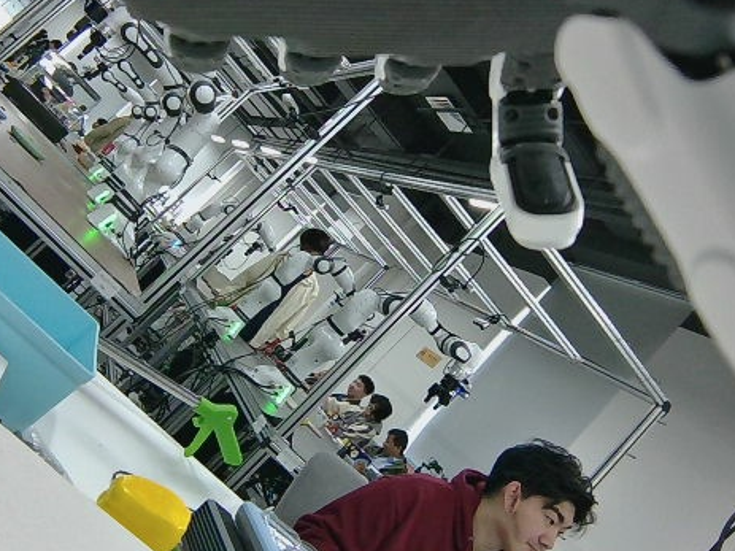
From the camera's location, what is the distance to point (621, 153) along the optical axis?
0.286 ft

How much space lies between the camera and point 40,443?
72.7 centimetres

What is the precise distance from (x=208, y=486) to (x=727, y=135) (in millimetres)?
1250

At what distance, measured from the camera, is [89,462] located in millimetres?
868

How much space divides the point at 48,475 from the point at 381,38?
512 millimetres

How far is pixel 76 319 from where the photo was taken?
91.2 centimetres

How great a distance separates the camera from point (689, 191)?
0.081 metres

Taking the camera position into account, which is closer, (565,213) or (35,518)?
(565,213)

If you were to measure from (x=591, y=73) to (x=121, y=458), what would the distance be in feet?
3.243

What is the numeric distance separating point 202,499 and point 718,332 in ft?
3.795

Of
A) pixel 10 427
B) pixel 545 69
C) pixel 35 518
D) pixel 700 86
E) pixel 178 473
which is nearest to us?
pixel 700 86

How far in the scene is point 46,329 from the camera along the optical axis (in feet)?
2.965

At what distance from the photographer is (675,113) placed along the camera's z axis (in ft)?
0.263

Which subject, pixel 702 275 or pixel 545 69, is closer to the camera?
pixel 702 275

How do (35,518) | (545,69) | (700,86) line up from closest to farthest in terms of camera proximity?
(700,86) < (545,69) < (35,518)

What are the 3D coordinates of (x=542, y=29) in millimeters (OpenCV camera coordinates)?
(22, -31, 93)

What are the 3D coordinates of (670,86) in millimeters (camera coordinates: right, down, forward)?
(33, -20, 79)

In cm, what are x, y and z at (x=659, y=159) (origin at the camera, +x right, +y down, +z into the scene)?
(3.3, -1.3, 8.2)

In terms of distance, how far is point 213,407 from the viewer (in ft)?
4.044

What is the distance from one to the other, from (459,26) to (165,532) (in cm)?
73.5

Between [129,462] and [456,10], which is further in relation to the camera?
[129,462]

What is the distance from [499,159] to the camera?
192mm
